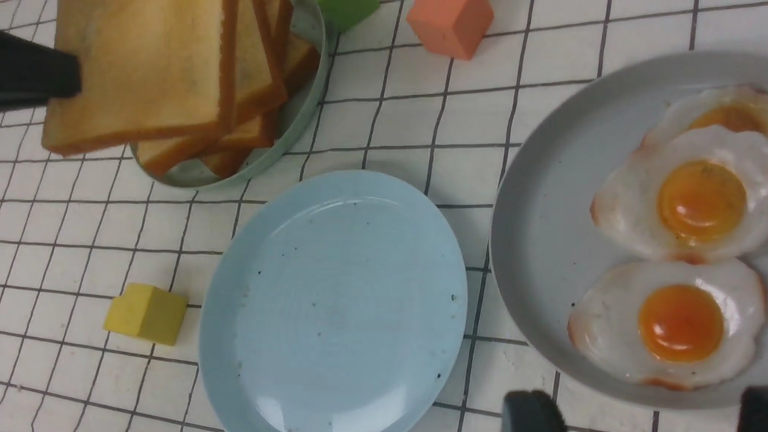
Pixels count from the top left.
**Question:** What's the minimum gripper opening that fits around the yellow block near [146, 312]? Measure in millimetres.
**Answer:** Around 50 mm.

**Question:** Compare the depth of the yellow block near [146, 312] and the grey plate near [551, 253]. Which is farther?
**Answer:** The yellow block.

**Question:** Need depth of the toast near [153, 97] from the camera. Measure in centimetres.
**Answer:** Around 37.0 cm.

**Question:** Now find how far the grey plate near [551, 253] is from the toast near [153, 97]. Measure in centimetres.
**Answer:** Around 23.5 cm.

